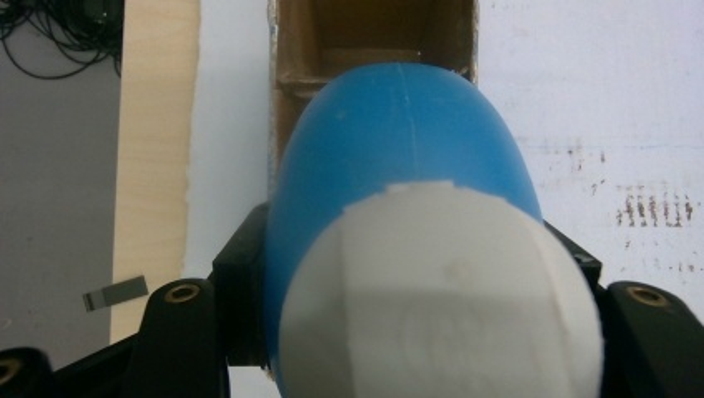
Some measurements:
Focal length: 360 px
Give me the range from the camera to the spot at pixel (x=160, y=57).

about 14.7 inches

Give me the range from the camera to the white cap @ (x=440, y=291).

about 2.4 inches

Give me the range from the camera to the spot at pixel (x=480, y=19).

about 13.9 inches

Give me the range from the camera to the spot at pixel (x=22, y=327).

about 40.4 inches

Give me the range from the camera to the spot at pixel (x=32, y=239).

about 40.6 inches

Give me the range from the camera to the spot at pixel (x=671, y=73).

about 13.7 inches

